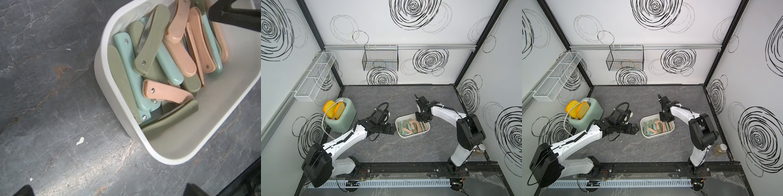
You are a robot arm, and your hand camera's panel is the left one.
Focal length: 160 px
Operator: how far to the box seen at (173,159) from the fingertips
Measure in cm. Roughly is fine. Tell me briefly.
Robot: Roughly 10 cm.
